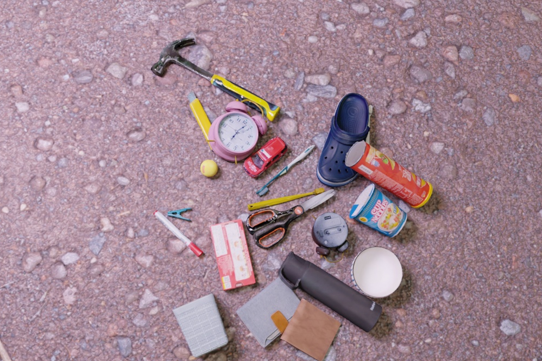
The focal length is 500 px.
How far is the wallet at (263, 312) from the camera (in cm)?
111.7
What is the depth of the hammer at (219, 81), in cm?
123.0
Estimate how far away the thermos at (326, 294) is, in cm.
112.0
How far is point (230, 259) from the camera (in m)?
1.129
